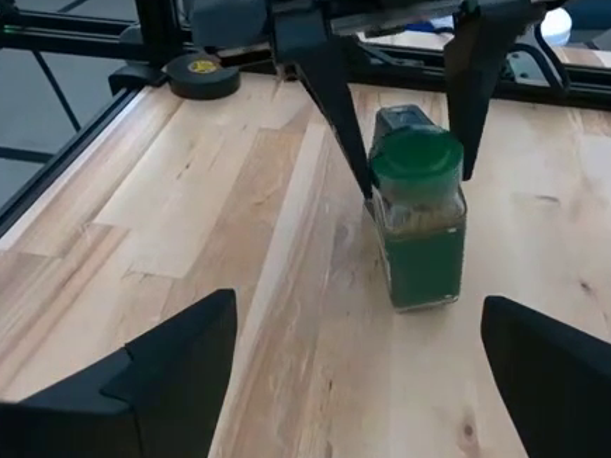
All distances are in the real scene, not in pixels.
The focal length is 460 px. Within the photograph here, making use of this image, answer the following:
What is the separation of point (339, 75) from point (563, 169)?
29.7 centimetres

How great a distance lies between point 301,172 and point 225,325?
0.987 feet

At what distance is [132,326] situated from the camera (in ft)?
0.88

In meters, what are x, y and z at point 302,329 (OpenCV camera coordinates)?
(-0.002, 0.060, 0.271)

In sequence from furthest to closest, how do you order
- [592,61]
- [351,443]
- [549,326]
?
[592,61]
[351,443]
[549,326]

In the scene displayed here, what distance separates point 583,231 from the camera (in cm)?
34.2

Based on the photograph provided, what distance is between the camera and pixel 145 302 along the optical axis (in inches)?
11.13

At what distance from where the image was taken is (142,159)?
39.5cm

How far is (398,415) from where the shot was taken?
23.3 centimetres

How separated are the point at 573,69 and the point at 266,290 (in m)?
0.47

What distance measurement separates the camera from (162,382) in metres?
0.07

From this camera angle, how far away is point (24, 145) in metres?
1.95

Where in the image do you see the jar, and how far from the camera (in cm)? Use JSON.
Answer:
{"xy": [419, 225], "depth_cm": 22.8}

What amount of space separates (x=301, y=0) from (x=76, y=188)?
0.25 m

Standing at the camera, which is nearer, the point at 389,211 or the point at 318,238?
the point at 389,211

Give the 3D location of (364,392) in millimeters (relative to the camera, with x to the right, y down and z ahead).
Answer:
(32, 88, 241)

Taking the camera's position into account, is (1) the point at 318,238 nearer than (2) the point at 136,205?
Yes

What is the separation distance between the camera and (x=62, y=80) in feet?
7.81
